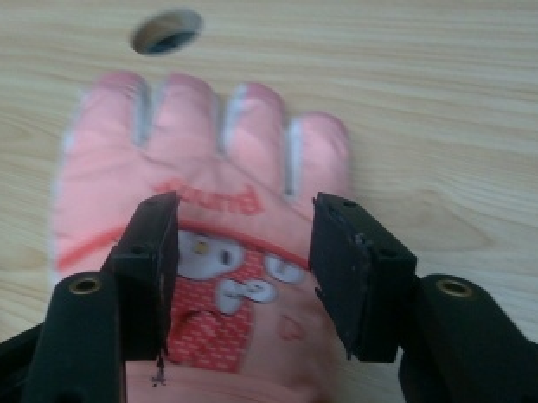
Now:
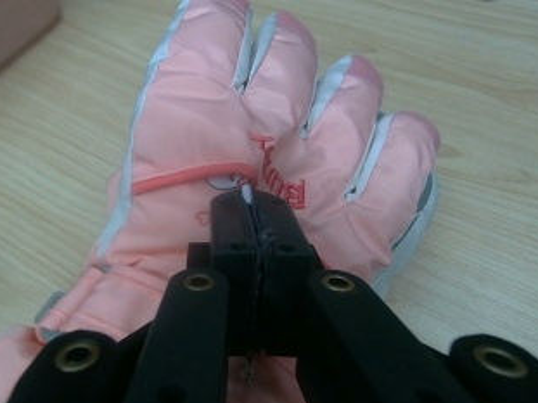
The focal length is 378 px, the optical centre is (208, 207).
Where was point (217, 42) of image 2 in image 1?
moved
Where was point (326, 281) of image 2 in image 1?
on the gripper
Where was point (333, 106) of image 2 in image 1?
moved
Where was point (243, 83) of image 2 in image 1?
moved
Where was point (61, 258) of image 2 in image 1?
out of view
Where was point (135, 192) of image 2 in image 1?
moved
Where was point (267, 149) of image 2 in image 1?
moved
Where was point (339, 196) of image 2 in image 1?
moved
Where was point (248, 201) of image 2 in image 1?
moved
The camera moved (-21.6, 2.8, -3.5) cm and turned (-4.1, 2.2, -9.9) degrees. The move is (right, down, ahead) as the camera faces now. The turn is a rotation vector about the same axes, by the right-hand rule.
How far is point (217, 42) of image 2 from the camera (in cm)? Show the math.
In image 1: it moved, so can't triangulate
Depth ≈ 13.5 cm
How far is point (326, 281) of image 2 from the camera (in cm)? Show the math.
In image 1: it moves with the camera, so can't triangulate
Depth ≈ 7.4 cm
